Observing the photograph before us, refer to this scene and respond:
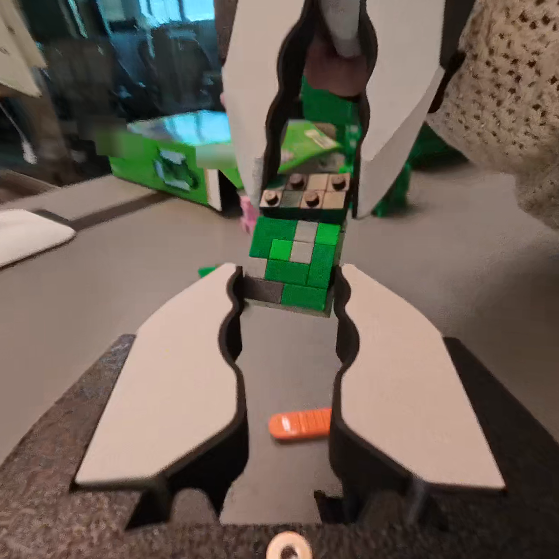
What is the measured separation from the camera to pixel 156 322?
0.098m

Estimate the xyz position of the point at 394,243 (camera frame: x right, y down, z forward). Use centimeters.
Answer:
(12.3, -3.6, 40.1)

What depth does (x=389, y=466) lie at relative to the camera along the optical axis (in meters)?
0.063

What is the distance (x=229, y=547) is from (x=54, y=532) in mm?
27

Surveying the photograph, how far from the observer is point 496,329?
276 millimetres

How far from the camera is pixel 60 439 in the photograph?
0.067m

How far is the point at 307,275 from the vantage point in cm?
13.3

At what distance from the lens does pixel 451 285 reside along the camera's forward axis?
328 mm

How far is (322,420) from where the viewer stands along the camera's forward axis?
20.7cm

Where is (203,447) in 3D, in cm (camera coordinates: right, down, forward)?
(-1.4, 3.0, 6.6)

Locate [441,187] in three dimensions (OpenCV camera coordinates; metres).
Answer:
(0.236, -0.131, 0.550)

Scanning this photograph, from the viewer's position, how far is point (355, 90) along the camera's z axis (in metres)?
0.206

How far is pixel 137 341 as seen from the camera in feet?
0.299

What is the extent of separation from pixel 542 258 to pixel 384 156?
31.5cm

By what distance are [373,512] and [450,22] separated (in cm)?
14.8
